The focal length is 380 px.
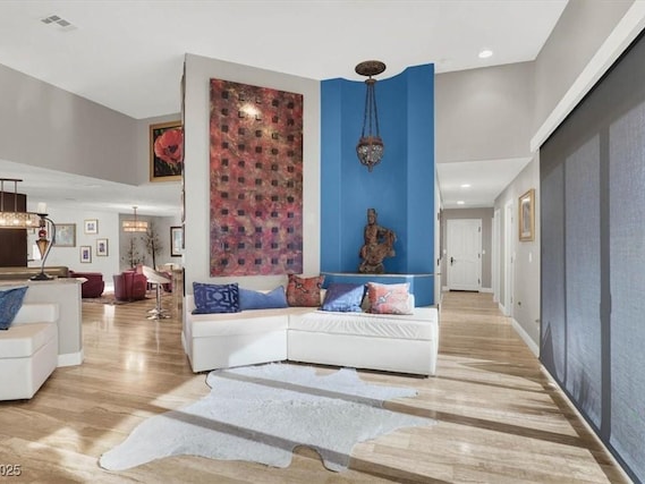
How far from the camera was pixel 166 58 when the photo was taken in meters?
4.49

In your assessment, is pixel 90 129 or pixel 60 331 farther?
pixel 90 129

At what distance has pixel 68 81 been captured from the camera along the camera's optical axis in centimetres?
497

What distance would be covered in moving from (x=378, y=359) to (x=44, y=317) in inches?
129

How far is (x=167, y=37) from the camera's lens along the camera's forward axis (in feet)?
13.2

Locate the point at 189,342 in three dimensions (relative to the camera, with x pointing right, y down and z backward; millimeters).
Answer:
(-1397, 1061, -3978)

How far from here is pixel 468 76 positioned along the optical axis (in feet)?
15.9

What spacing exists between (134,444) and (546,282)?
3780mm

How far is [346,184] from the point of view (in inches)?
207

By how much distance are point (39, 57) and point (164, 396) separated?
4.09m

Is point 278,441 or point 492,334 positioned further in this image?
point 492,334

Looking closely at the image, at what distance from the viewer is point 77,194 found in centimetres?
743

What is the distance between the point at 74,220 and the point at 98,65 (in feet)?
26.2

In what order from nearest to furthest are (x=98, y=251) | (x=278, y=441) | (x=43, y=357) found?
(x=278, y=441), (x=43, y=357), (x=98, y=251)

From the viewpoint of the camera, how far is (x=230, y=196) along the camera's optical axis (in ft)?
15.4

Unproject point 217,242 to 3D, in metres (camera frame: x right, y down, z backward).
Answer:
(-1.28, 0.00, -4.60)

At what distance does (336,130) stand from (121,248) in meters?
9.30

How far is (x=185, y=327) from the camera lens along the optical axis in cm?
448

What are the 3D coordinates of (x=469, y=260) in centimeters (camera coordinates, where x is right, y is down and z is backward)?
(403, 50, -1041)

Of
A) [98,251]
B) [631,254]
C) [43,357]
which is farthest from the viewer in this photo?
[98,251]

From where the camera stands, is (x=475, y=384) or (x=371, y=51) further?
(x=371, y=51)

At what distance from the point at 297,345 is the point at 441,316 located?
3.40 metres

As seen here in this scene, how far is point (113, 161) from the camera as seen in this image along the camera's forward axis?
6.03 metres
